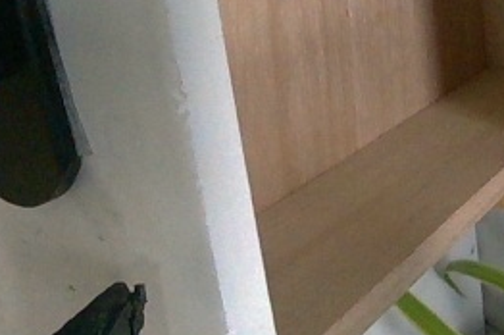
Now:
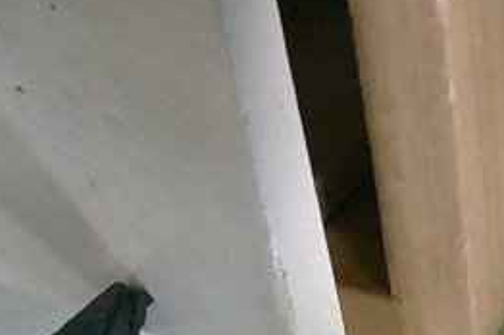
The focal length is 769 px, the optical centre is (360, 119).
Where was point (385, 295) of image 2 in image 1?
out of view
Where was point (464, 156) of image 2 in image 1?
out of view
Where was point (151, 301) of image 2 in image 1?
on the gripper
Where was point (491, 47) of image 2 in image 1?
out of view
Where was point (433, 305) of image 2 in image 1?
out of view
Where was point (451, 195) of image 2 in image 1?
out of view
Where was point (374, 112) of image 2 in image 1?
out of view
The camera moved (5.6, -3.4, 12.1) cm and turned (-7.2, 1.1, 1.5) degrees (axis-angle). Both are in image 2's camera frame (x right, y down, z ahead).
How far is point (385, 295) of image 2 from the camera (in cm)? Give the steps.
Same point in image 1: out of view, so can't triangulate
Estimated depth ~ 10.1 cm
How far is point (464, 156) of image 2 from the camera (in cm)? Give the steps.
Same point in image 1: out of view, so can't triangulate
Estimated depth ~ 8.8 cm
